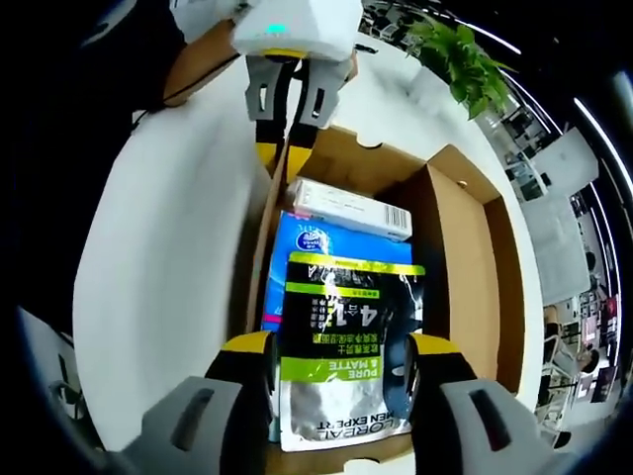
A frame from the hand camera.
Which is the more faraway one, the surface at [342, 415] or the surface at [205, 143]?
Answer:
surface at [205, 143]
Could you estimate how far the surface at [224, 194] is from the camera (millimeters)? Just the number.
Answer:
212
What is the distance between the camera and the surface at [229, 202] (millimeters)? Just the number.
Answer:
211
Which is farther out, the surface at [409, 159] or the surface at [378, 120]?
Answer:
surface at [378, 120]
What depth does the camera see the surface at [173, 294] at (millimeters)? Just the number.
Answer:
157
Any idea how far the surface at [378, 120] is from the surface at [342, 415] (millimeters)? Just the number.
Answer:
473
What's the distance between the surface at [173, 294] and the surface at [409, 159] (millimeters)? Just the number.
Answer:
285
